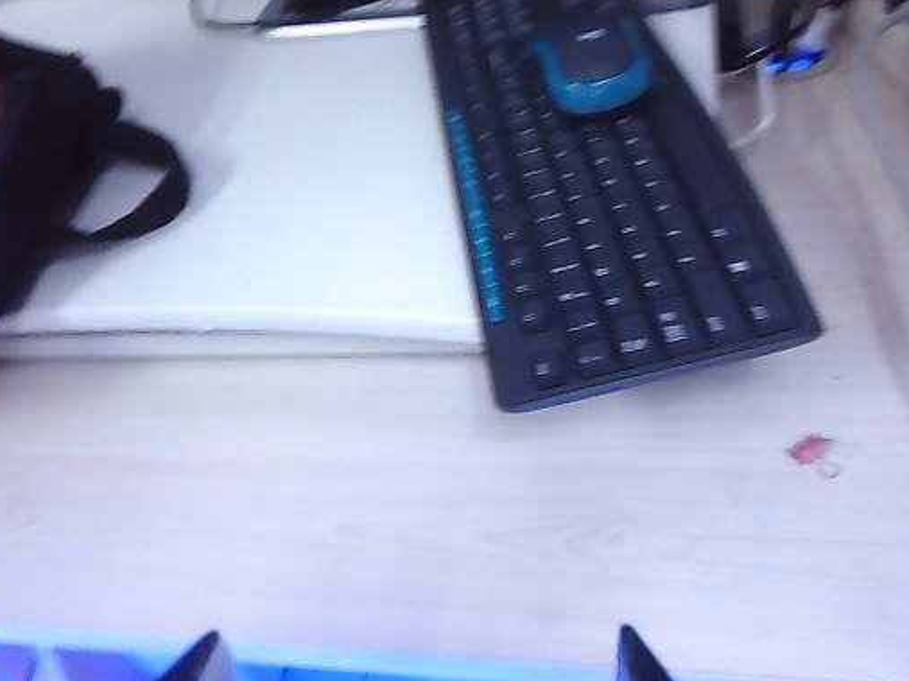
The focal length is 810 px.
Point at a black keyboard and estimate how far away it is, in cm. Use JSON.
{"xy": [612, 194], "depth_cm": 41.6}
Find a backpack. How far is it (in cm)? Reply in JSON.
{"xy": [29, 203], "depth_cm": 48.0}
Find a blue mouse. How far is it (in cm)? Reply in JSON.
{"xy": [585, 63], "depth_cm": 44.6}
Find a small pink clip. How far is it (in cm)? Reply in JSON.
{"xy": [813, 456], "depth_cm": 38.3}
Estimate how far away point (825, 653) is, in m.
0.323
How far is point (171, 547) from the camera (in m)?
0.416
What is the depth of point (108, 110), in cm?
56.5
